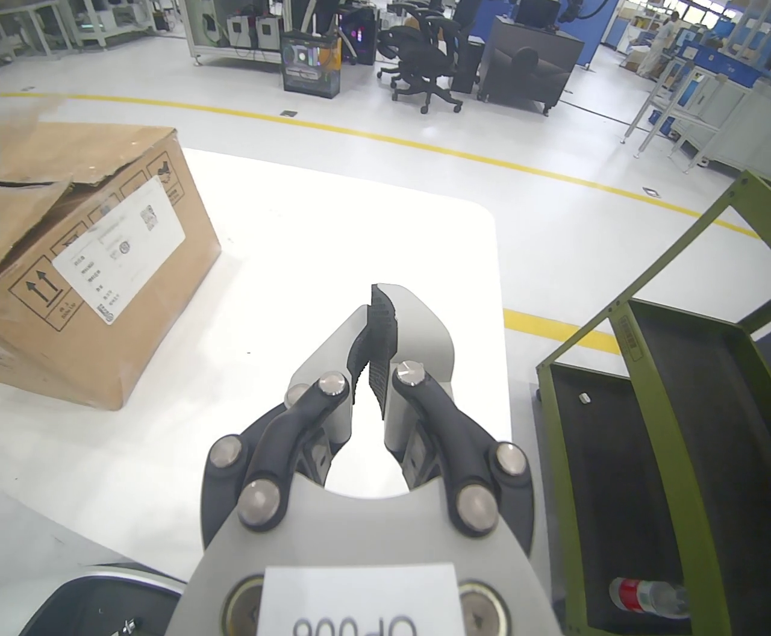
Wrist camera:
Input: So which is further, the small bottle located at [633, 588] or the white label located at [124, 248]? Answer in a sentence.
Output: Of the small bottle located at [633, 588] and the white label located at [124, 248], the one with the larger depth is the small bottle.
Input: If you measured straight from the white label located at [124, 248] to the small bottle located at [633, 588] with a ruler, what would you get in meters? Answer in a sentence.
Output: The straight-line distance between the white label located at [124, 248] and the small bottle located at [633, 588] is 1.071 meters.
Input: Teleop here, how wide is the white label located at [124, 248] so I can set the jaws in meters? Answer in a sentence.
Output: The physical width of the white label located at [124, 248] comes out to 0.071 meters.
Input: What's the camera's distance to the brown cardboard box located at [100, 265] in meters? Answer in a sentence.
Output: As far as I can tell, the brown cardboard box located at [100, 265] is 0.232 meters from the camera.
